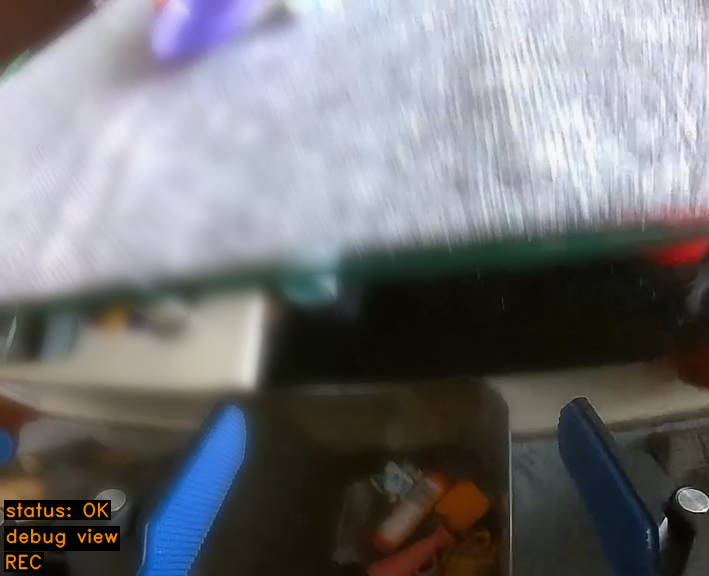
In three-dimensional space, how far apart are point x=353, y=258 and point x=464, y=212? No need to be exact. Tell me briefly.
Estimated: 1 in.

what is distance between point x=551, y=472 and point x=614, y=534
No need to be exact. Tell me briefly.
Around 15 in, point to point.

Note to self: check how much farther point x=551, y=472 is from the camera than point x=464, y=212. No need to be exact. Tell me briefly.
Looks like 11 in.

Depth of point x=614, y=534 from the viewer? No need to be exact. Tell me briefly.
Approximately 3 in.

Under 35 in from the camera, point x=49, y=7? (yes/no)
No.

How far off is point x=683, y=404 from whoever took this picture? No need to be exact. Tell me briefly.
Somewhere near 13 in.

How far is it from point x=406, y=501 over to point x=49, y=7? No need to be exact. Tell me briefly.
Roughly 105 in.

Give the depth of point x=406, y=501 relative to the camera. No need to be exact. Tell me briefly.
Close to 16 in.

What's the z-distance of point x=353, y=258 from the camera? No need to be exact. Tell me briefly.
I'd estimate 5 in.

